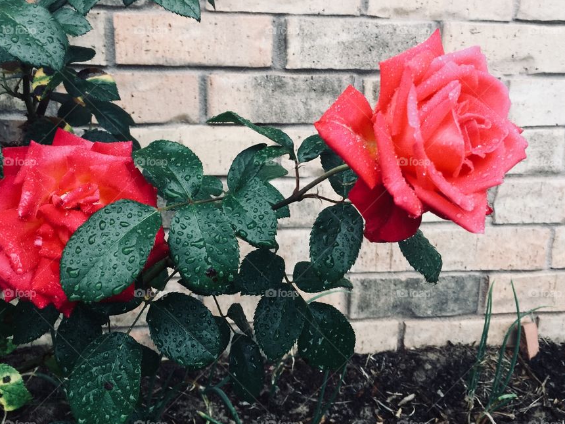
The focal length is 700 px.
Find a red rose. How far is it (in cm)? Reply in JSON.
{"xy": [426, 141], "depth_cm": 37.5}
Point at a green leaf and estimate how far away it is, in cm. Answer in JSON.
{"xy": [108, 250], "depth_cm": 38.0}
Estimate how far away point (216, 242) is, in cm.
39.2
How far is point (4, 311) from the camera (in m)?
0.532
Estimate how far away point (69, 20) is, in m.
0.480
